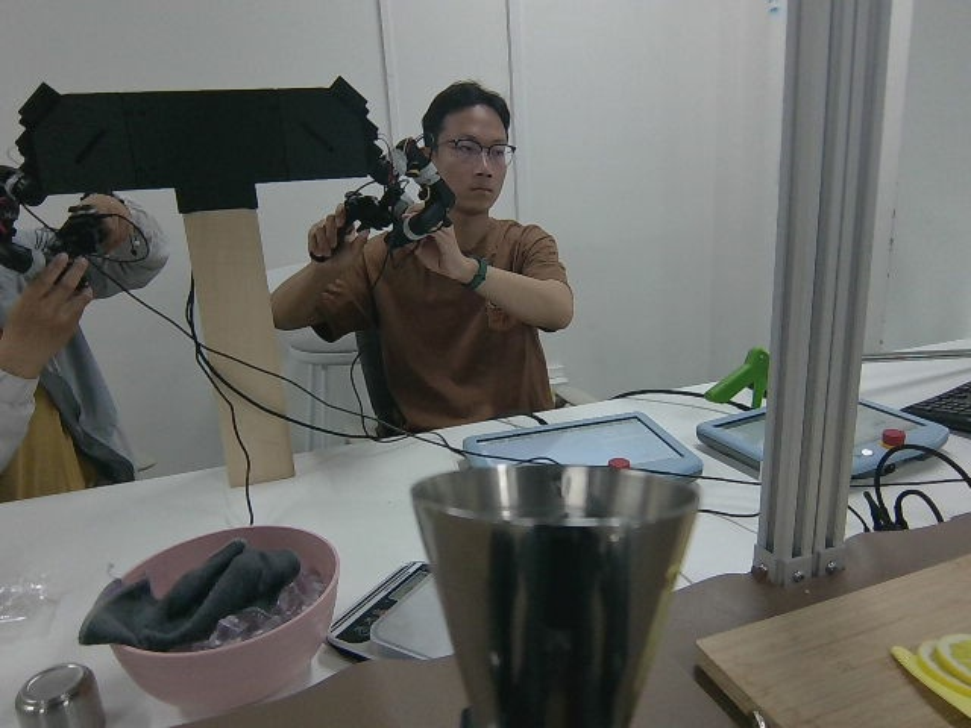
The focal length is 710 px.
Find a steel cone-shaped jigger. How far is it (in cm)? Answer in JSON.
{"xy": [554, 560], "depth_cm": 18.7}
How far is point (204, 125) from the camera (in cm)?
89.8
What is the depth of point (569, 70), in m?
2.430
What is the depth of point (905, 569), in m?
0.559
